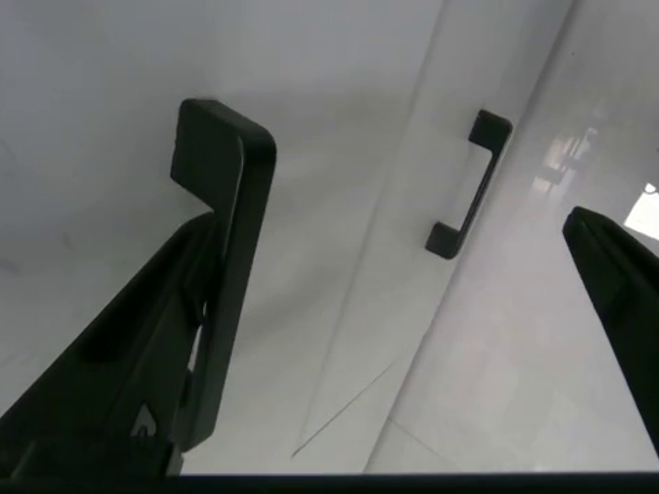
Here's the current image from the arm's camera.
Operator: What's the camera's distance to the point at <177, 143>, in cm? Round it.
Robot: 12
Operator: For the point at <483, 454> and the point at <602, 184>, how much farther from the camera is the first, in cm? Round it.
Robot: 14
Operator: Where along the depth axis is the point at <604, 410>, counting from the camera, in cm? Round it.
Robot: 45
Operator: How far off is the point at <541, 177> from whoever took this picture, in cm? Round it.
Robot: 44
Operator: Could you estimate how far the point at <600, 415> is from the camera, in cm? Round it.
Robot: 45
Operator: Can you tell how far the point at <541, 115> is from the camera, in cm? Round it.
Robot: 43
